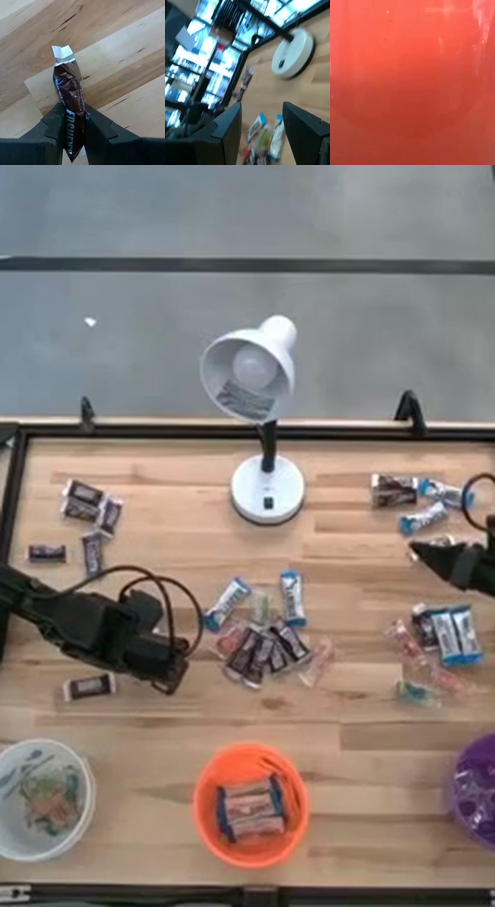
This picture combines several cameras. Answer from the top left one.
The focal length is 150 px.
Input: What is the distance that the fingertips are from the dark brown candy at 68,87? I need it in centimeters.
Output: 3 centimeters
